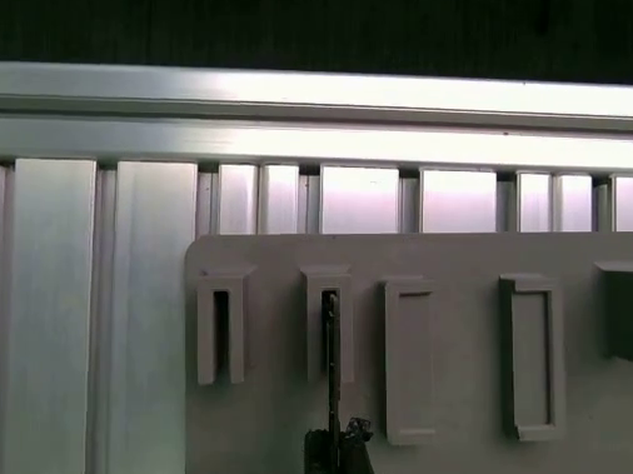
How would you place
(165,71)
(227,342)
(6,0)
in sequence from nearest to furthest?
1. (227,342)
2. (165,71)
3. (6,0)

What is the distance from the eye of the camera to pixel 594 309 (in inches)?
7.65

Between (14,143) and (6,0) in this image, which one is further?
(6,0)

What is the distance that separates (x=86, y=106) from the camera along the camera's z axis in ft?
0.620

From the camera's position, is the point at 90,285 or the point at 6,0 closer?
the point at 90,285

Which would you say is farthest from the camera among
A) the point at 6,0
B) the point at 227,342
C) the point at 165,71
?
the point at 6,0

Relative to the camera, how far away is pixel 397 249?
0.619 ft

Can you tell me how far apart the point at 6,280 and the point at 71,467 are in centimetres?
7.5

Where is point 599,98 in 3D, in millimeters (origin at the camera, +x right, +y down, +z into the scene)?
(114, -56, 202)

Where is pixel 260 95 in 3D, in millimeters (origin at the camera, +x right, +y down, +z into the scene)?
(-22, -55, 191)

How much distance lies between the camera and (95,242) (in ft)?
0.614

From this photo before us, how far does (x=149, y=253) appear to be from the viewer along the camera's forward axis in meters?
0.188

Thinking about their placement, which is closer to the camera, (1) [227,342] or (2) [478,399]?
(1) [227,342]

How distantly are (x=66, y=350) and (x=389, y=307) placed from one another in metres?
0.122

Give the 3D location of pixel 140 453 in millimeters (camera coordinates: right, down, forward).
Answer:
(-67, 82, 185)

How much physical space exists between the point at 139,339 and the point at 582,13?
1.174m

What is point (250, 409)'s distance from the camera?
0.184 meters

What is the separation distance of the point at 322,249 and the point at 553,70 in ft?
3.400

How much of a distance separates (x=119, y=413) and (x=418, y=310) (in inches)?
4.67

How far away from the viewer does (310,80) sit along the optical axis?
193mm

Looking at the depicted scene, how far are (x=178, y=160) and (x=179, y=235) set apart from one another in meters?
0.029

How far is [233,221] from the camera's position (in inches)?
7.51

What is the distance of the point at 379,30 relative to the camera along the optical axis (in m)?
1.001
